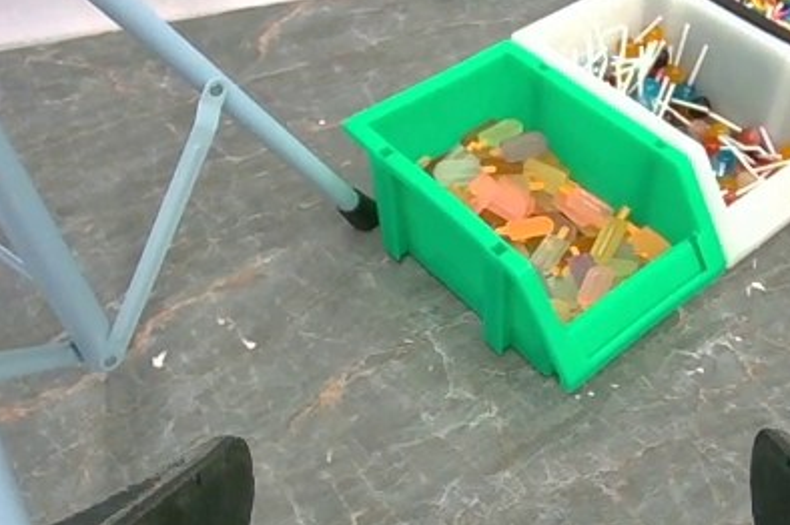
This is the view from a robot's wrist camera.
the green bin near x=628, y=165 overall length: 18.3 cm
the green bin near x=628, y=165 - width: 13.0 cm
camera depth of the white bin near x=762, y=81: 52.4 cm
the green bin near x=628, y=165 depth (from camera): 47.3 cm
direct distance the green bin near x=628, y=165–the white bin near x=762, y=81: 11.9 cm
